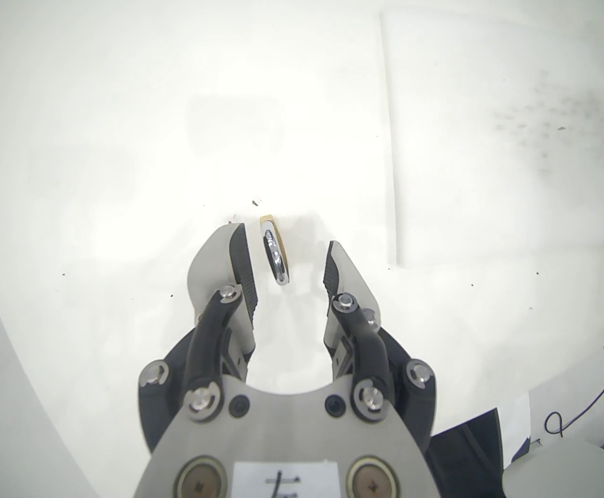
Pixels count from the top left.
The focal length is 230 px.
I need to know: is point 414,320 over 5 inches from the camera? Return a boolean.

true

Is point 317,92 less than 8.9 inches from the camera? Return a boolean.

true

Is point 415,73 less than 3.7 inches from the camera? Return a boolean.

false

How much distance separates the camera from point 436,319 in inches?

7.9

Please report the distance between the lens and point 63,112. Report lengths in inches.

5.8

